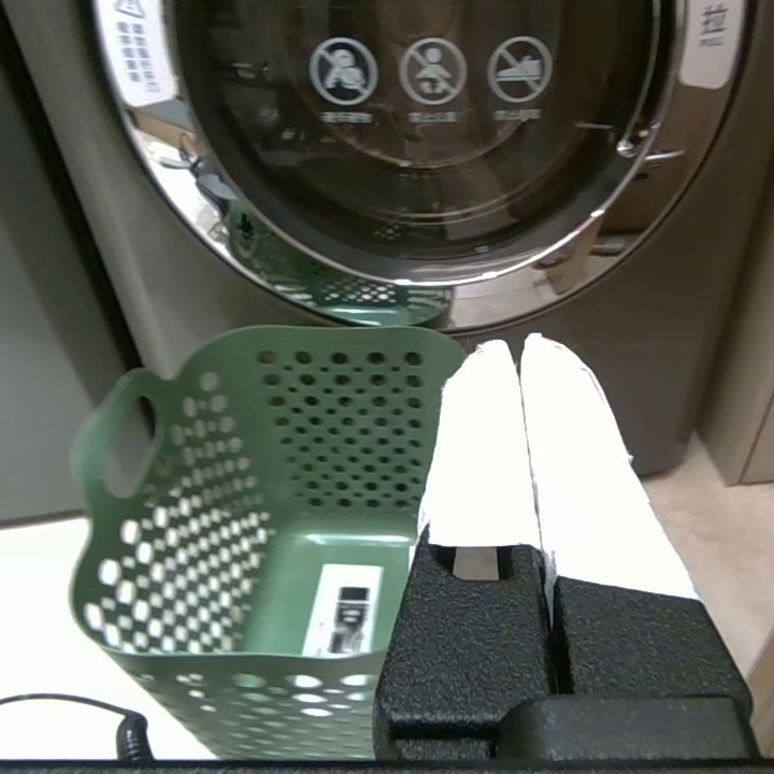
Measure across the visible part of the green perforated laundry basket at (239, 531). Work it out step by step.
Physical span ≈ 38.0 cm
Opposite edges: (193, 731), (286, 328)
Apparent span = √((286 − 193)² + (731 − 328)²) = 414 px
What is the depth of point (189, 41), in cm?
54.5
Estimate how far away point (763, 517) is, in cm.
91.1
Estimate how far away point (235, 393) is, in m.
0.748
